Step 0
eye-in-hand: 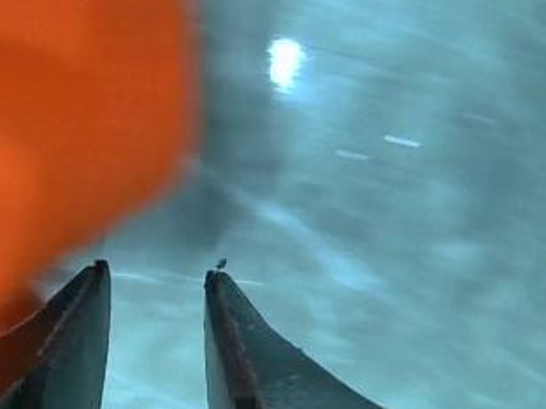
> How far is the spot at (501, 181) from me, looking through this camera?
15.9 cm
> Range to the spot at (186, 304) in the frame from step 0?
17.1 cm
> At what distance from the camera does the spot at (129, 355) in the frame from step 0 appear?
17.9 cm
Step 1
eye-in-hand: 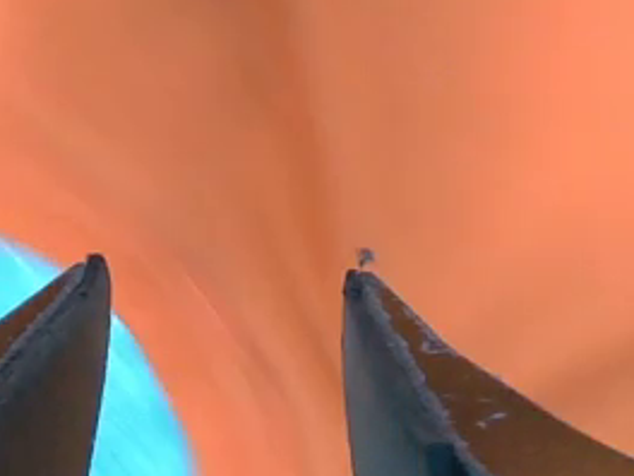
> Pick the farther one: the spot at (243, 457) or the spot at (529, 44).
the spot at (243, 457)
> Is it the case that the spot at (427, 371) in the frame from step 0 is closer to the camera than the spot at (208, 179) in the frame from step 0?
no
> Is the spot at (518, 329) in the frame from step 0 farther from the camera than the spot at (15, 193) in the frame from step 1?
no
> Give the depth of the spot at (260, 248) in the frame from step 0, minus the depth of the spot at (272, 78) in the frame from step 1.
-6.9 cm
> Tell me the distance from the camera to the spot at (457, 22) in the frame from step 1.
23.4 cm
